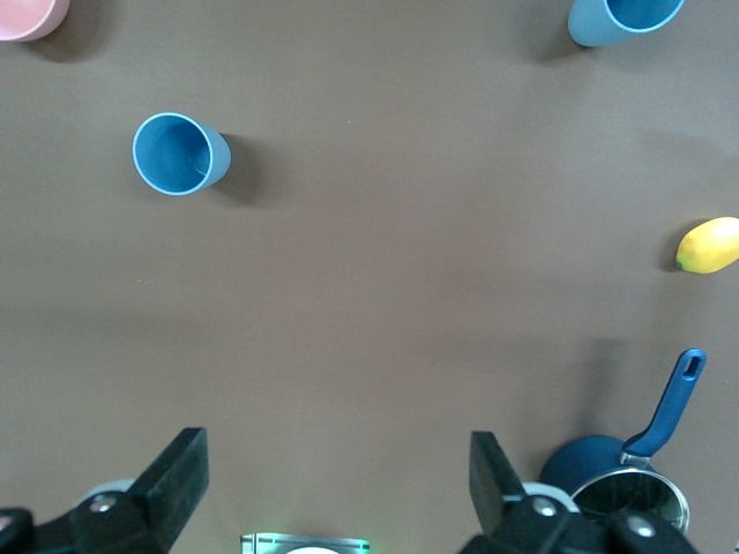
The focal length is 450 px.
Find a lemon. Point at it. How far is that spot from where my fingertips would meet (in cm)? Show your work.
Where the fingertips would meet: at (343, 441), depth ≈ 16.4 cm
Lemon: at (709, 245), depth ≈ 52.4 cm
Forward = object depth − fingertip depth = 52.4 − 16.4 = 36.0 cm
Right of the fingertips ≈ 41.0 cm
Down from the fingertips ≈ -10.0 cm
Distance = √(forward² + right² + down²) = √(36.0² + 41.0² + (-10.0)²) = 55.5 cm
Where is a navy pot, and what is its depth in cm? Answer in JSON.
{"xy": [618, 479], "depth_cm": 55.8}
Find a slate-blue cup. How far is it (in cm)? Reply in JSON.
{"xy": [181, 154], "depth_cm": 51.4}
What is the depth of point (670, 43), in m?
0.51
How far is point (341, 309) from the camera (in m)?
0.59
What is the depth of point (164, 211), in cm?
55.5
